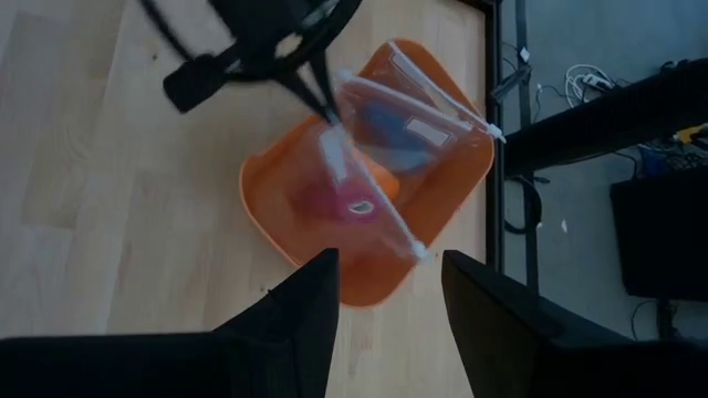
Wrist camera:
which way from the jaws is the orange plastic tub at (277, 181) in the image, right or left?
left
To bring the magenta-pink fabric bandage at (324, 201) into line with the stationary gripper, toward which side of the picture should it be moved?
right
